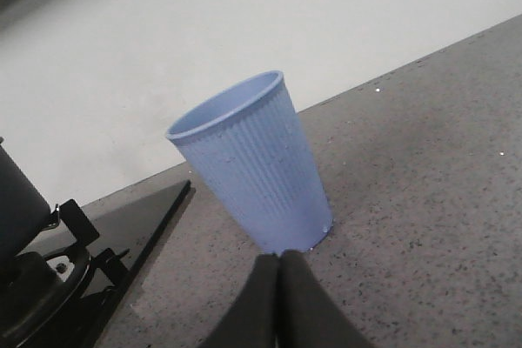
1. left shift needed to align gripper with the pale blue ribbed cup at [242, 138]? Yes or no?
Yes.
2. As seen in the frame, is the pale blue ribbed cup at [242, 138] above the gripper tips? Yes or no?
Yes.
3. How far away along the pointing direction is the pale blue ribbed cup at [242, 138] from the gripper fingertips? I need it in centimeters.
13.0 centimeters more.
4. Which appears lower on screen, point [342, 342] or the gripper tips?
In the image, point [342, 342] appears lower than the gripper tips.
